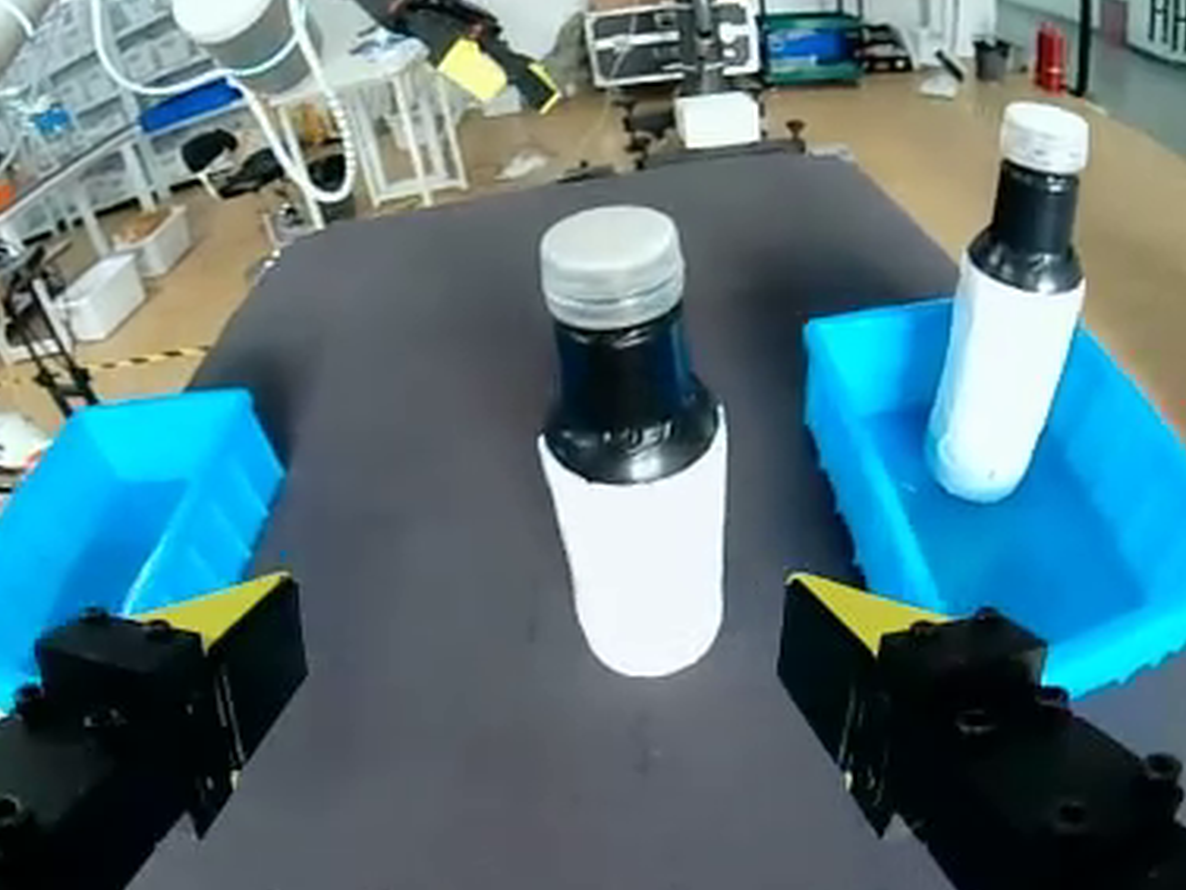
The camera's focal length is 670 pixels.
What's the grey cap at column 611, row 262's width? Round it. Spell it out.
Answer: Four centimetres.
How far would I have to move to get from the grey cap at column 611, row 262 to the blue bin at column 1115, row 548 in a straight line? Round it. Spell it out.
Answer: Thirty-one centimetres.
